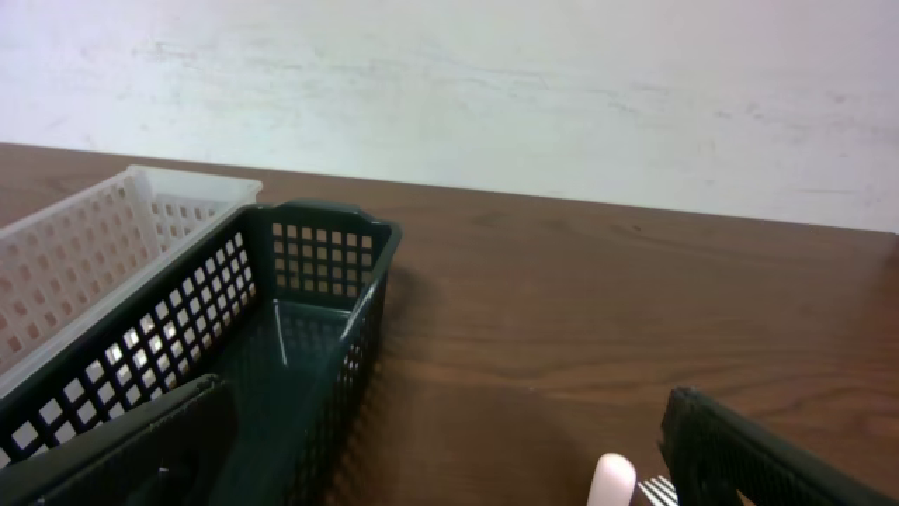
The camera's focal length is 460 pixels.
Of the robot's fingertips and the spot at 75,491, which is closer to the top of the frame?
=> the robot's fingertips
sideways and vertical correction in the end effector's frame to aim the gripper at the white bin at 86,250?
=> 28.5 cm left, 7.6 cm down
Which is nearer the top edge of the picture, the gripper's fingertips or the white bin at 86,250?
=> the white bin at 86,250
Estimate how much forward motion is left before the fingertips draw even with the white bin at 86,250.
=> ~25.0 cm
